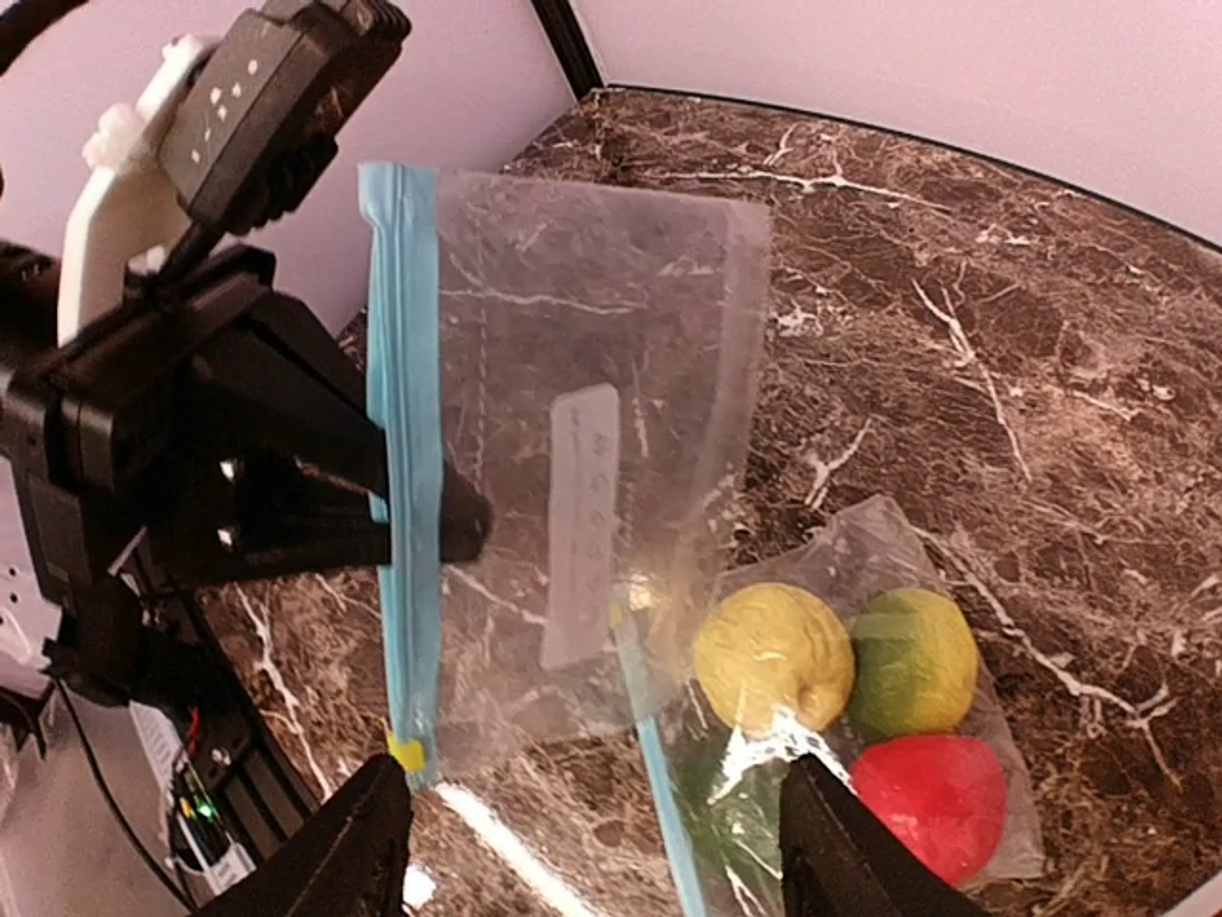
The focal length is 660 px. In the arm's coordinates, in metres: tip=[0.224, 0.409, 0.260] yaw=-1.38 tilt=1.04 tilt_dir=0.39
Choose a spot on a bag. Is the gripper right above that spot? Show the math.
Bag: at (881, 686)
Where the gripper would land: (740, 808)
Gap right in the image: about 0.065 m
Gap up in the image: about 0.045 m
Image right, in the arm's axes = (cos(yaw), sin(yaw)) = (cos(-1.38), sin(-1.38)) = (0.190, -0.982)
Image up, in the arm's axes = (-sin(yaw), cos(yaw)) = (0.982, 0.190)
Move = gap right * image right + gap up * image up = 0.065 * (0.190, -0.982) + 0.045 * (0.982, 0.190) = (0.057, -0.055) m
Goal = tip + move = (0.224, 0.409) + (0.057, -0.055) = (0.281, 0.354) m
Distance to move = sqrt(0.057^2 + (-0.055)^2) = 0.079 m
Lined up (within 0.02 m)? 0.079 >= 0.02, so no
